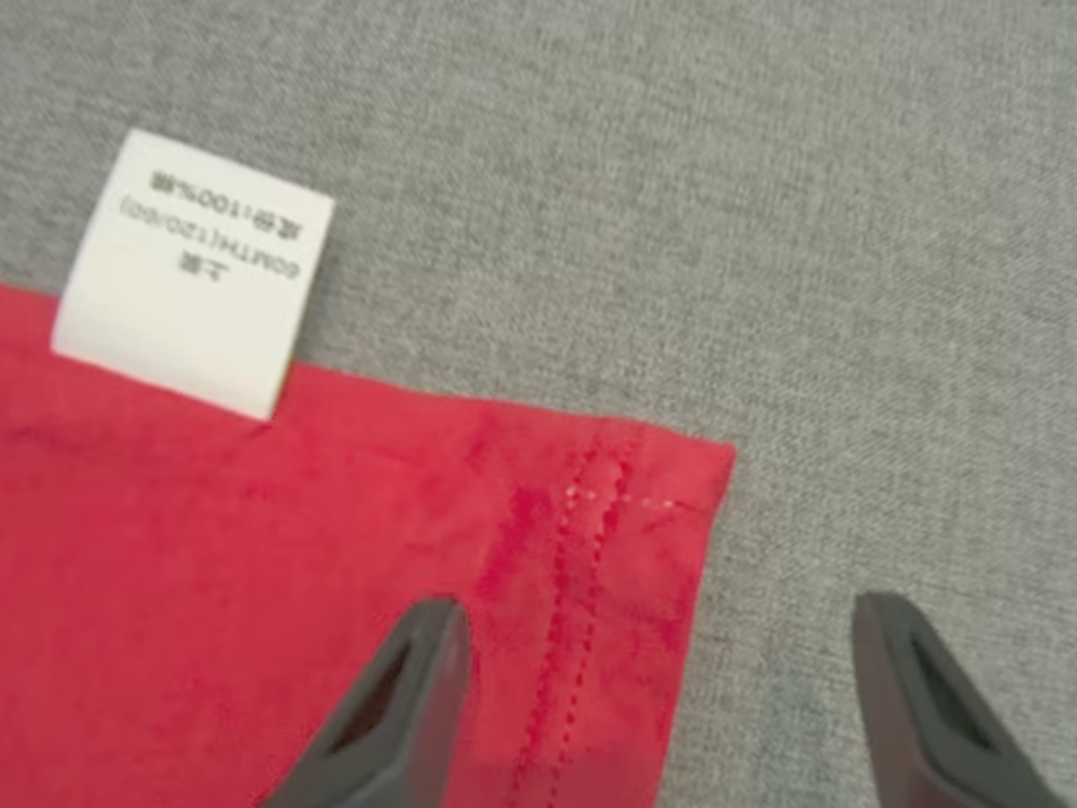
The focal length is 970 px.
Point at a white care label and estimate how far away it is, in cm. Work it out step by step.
Location: (181, 306)
Opposite edges: (156, 386), (231, 163)
Apparent size = sqrt((231 - 156)^2 + (386 - 163)^2) = 235 px
Physical size: about 3.0 cm
Distance from the camera = focal length * physical size / apparent size = 970 * 3.0 / 235 = 12.4 cm
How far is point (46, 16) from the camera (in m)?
0.14
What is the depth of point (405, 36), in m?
0.15
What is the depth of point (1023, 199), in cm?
16.7
